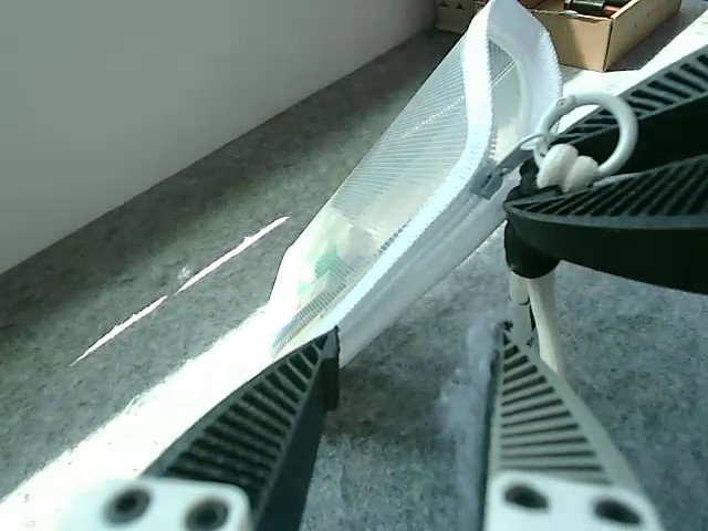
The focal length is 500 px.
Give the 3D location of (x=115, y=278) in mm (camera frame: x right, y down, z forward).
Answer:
(-195, 11, 408)

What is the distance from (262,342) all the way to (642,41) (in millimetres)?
478

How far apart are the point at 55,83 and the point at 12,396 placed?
248mm

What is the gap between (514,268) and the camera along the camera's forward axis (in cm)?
14.6

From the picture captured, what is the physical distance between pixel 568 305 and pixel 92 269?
370 mm

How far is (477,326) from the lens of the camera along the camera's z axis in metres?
0.302

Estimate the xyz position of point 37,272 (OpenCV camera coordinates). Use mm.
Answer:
(-277, 7, 436)

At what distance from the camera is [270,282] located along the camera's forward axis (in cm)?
36.7

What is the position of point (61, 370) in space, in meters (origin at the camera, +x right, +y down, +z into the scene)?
(-0.204, 0.073, 0.348)

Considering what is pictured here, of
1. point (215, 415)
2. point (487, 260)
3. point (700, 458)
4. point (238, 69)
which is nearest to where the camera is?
point (215, 415)

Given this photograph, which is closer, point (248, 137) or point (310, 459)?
point (310, 459)

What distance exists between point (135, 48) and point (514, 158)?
1.338 ft

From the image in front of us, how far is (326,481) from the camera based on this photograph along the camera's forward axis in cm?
25.5

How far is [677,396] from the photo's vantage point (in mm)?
250

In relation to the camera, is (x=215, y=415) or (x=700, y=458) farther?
(x=700, y=458)

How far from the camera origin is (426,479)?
0.246 meters

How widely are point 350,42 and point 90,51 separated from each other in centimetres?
27.7

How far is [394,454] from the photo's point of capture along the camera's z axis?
25.8cm

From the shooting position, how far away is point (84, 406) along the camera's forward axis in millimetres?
321

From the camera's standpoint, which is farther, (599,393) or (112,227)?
(112,227)

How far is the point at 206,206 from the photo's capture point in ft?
1.491

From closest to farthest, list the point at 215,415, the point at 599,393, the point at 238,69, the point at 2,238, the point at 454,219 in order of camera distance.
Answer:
1. the point at 215,415
2. the point at 454,219
3. the point at 599,393
4. the point at 2,238
5. the point at 238,69

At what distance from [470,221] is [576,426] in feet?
0.247
